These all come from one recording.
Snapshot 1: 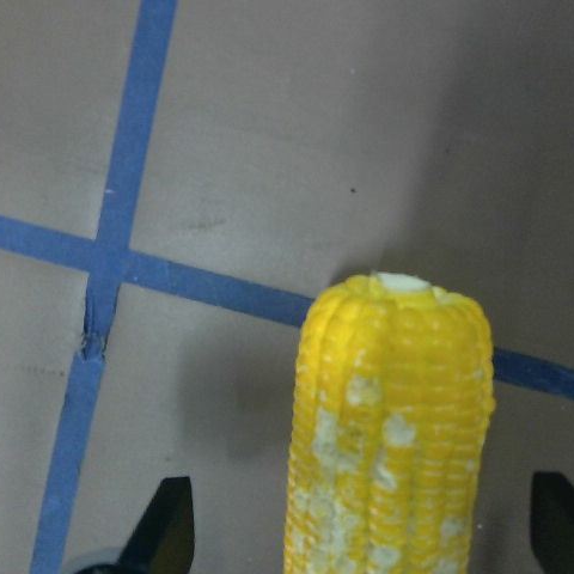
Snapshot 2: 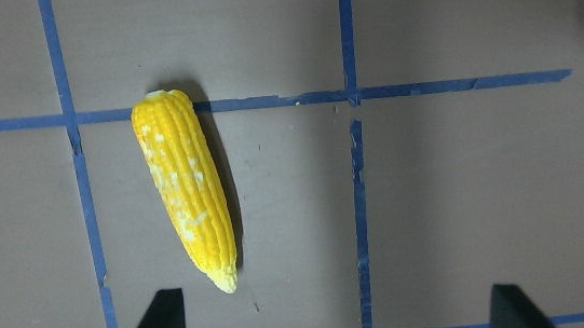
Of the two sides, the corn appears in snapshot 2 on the left.
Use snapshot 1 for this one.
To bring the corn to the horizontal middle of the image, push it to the left.
